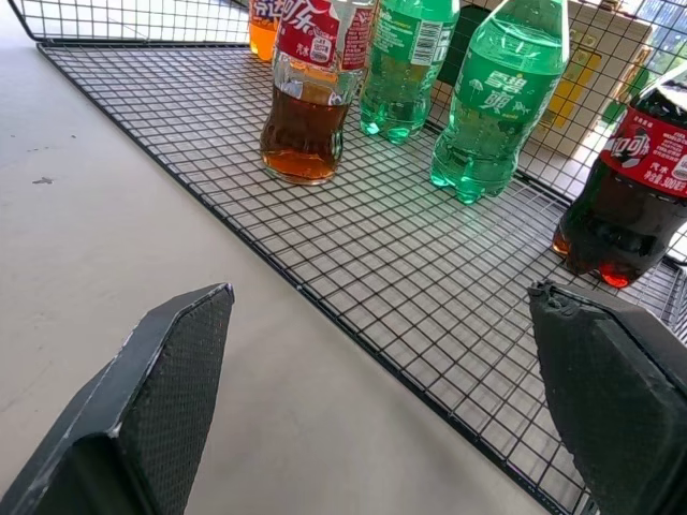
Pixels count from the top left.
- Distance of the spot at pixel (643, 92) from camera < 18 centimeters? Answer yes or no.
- no
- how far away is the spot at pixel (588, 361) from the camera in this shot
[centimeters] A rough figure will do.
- The spot at pixel (588, 361) sits about 7 centimeters away.
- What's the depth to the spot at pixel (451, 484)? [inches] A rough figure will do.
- Around 5 inches.
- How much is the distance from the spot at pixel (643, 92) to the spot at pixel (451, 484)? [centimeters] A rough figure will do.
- roughly 25 centimeters
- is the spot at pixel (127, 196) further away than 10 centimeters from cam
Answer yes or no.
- yes
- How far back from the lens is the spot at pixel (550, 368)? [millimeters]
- Maybe 87 millimeters.
